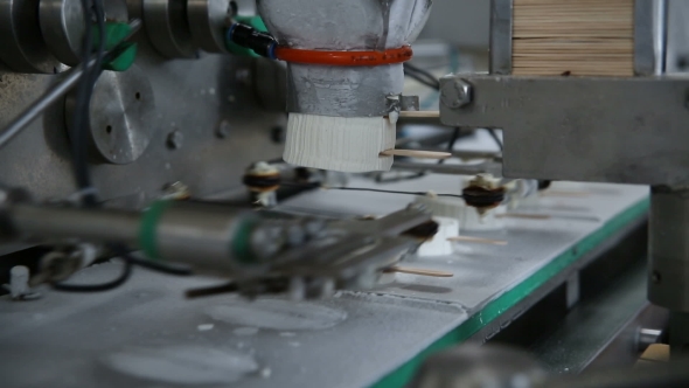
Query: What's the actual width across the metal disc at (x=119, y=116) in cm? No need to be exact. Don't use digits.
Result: Seven centimetres
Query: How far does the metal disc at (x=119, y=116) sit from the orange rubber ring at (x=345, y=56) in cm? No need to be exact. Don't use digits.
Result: Twenty centimetres
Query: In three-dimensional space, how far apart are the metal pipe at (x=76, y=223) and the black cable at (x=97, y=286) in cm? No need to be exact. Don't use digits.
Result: Fifteen centimetres
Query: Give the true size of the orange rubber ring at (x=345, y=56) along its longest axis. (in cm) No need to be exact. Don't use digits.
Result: Nine centimetres
